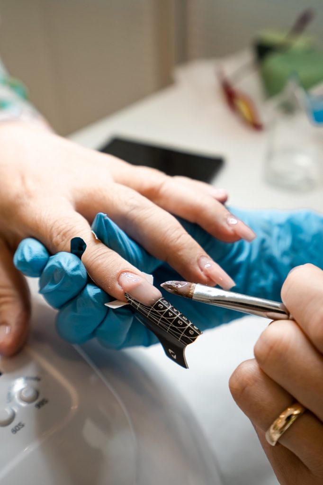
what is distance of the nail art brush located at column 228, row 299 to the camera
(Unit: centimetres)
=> 22.6 cm.
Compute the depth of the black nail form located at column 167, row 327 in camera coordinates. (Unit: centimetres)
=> 23.6 cm.
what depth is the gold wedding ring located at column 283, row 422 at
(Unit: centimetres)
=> 22.1 cm.
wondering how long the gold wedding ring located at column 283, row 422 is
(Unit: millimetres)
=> 18 mm.
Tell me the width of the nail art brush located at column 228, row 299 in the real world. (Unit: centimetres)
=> 0.6 cm.
